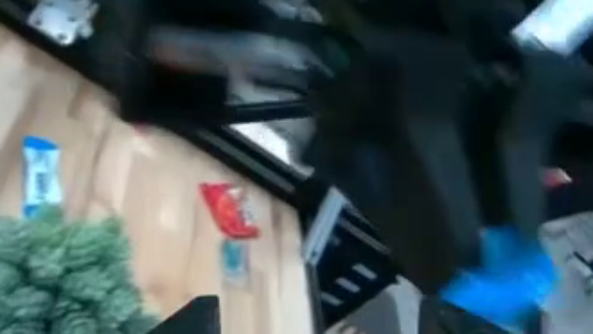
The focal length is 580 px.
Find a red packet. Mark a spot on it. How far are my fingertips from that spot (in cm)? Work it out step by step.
Where the fingertips would meet: at (323, 323), depth ≈ 11.0 cm
Red packet: at (225, 198), depth ≈ 75.0 cm
Forward = object depth - fingertip depth = 75.0 - 11.0 = 64.0 cm
Right of the fingertips ≈ -6.6 cm
Down from the fingertips ≈ -4.8 cm
Straight-line distance = √(forward² + right² + down²) = √(64.0² + (-6.6)² + (-4.8)²) = 64.5 cm
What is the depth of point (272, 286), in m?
0.714
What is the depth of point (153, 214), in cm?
64.5
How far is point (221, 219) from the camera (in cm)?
72.3
